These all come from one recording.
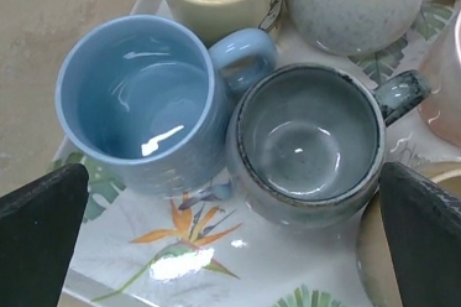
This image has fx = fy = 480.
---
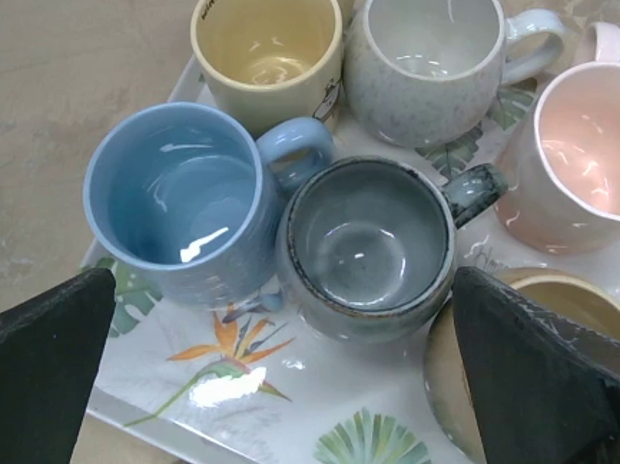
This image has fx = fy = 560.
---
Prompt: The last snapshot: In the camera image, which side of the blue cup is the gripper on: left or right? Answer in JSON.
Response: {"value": "right"}

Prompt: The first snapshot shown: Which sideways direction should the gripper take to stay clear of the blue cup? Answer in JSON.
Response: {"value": "right"}

